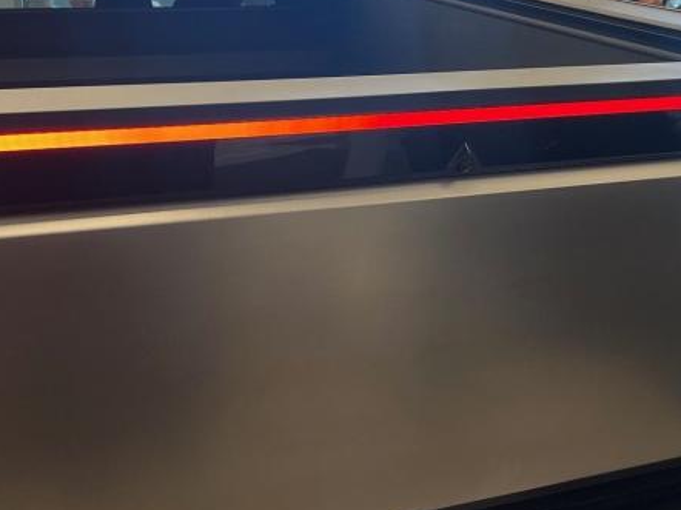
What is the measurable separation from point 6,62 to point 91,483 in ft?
4.81

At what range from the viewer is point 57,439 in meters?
1.15

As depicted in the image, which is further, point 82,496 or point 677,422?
point 677,422

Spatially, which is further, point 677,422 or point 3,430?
point 677,422

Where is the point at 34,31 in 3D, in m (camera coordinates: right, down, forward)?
(-0.70, -0.51, 2.41)

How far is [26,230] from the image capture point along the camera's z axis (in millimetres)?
1106

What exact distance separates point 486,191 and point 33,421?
0.62 meters

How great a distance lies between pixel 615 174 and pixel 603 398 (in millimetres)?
312

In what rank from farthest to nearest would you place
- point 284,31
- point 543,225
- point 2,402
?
point 284,31
point 543,225
point 2,402

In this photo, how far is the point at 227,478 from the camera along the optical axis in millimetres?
1257

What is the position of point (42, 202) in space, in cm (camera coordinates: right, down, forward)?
(-32, -6, 113)

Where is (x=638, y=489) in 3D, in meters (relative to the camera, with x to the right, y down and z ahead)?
(0.46, 0.36, 1.67)

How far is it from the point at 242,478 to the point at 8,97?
0.52 meters

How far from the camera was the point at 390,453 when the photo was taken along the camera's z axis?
1366 millimetres

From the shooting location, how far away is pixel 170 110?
3.88ft

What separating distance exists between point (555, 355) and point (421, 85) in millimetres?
404

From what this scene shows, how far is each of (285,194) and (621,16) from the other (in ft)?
3.52

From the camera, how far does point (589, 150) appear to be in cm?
147

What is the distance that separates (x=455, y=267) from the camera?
4.44 ft

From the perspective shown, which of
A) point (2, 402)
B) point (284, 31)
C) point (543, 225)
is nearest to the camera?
point (2, 402)

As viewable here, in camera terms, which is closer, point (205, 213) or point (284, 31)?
point (205, 213)

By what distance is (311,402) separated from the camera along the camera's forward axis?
1288 millimetres

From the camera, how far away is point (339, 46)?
259 cm
